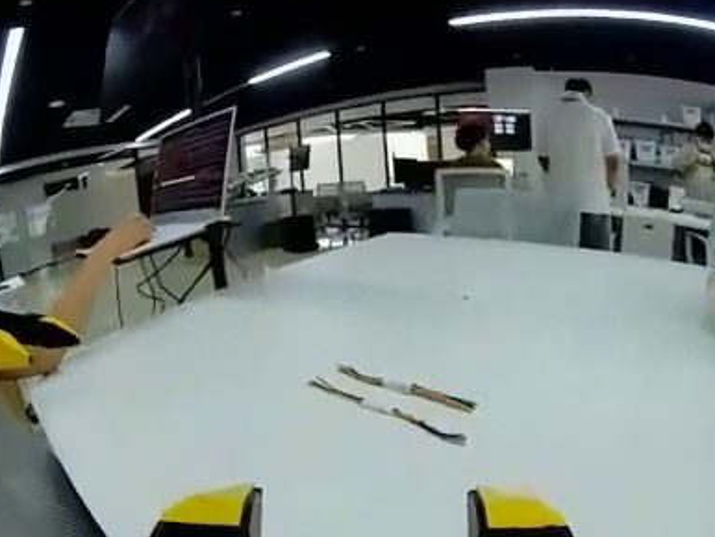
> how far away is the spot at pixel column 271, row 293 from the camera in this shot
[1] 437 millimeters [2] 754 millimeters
[2]
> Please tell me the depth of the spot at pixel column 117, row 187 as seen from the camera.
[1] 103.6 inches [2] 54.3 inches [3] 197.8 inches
[3]
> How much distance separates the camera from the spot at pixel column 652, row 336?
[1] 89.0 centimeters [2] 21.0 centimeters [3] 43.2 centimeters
[3]
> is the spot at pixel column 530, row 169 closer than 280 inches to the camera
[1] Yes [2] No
[1]
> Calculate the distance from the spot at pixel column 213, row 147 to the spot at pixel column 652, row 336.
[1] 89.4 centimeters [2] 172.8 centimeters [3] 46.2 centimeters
[1]
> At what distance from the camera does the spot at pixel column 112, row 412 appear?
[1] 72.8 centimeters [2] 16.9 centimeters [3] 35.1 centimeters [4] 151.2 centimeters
[3]
